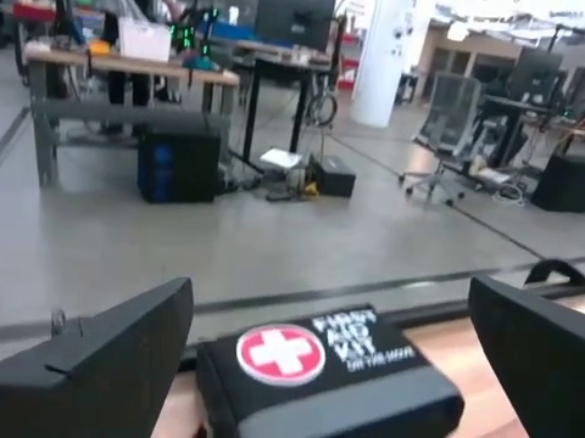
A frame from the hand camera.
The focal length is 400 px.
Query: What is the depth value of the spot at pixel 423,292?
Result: around 7.0 feet
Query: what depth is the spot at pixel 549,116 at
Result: around 12.8 feet
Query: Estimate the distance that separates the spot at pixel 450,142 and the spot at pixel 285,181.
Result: around 5.0 feet
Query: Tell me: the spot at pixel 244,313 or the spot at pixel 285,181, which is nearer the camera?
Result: the spot at pixel 244,313
